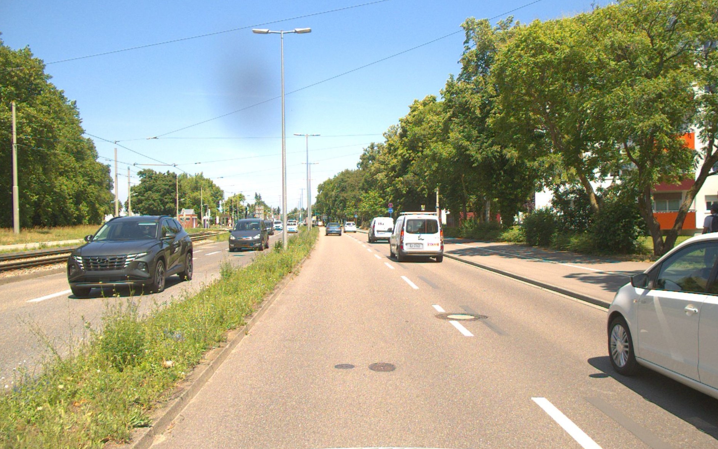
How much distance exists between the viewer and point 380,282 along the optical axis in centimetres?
1582

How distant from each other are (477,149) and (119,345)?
106ft

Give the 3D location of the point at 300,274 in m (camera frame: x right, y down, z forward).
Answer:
(-1.68, 1.37, 17.67)

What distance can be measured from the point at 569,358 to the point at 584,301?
5375 mm

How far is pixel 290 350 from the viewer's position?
7343 millimetres

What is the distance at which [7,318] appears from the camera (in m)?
10.4

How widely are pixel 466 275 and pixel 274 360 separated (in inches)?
461

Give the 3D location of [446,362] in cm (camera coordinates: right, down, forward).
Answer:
(95, 142, 665)

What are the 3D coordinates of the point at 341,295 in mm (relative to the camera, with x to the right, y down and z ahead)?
(-374, 1409, 12824)

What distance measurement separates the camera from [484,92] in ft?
121

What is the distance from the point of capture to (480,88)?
120ft

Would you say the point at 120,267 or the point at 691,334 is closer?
the point at 691,334

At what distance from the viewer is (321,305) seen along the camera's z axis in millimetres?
11379

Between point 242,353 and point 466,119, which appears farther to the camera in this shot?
point 466,119

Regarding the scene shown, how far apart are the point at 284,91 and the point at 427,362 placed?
1931cm

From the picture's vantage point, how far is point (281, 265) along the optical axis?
56.2ft

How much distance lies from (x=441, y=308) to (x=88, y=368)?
6.63 meters

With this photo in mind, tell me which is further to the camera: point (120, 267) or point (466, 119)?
point (466, 119)

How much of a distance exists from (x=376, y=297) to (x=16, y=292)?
9090mm

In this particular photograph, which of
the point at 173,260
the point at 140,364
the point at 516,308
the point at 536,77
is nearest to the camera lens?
the point at 140,364

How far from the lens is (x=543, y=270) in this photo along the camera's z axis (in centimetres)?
1789

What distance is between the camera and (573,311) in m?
10.6

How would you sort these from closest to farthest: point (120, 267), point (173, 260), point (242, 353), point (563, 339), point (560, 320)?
point (242, 353) < point (563, 339) < point (560, 320) < point (120, 267) < point (173, 260)
